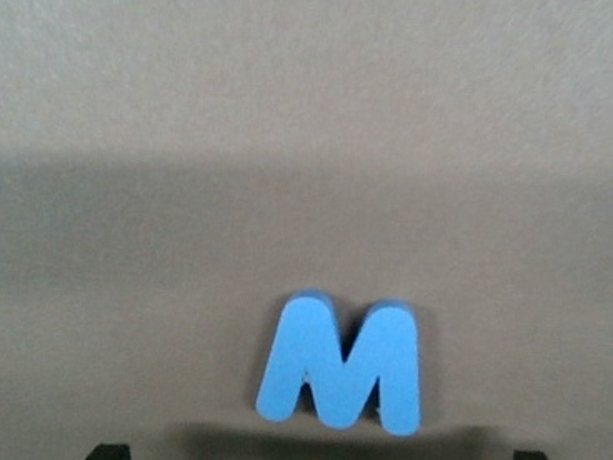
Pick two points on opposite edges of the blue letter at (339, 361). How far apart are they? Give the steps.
Actual size ≈ 3.2 cm
Endpoints: (270, 353), (416, 370)
Size in pixels = √((416 − 270)² + (370 − 353)²) = 147 px
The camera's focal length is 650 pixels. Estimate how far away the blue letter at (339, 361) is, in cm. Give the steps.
Distance from the camera = focal length × actual size ÷ size in pixels = 650 × 3.2 ÷ 147 = 14.1 cm
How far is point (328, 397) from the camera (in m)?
0.14
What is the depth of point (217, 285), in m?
0.15
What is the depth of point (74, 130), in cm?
14.0
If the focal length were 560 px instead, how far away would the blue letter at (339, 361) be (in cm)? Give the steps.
Distance from the camera = focal length × actual size ÷ size in pixels = 560 × 3.2 ÷ 147 = 12.2 cm
